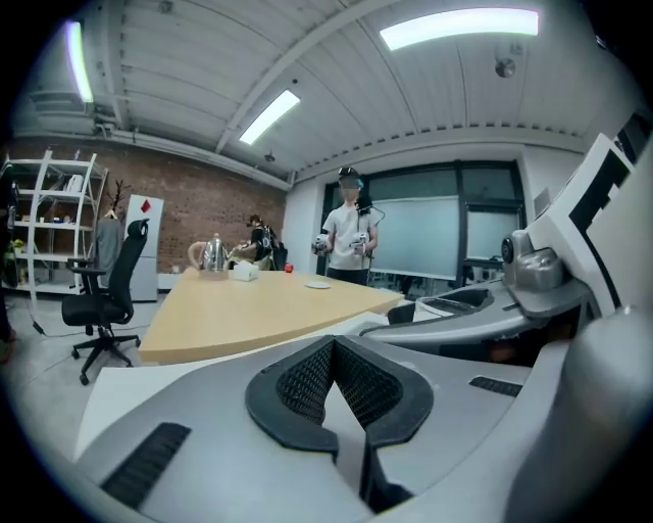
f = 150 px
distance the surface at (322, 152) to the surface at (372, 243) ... 2.4 m
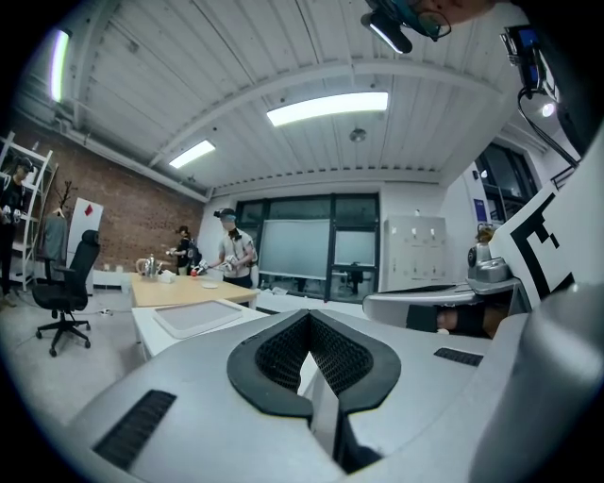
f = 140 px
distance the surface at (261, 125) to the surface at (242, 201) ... 2.4 m
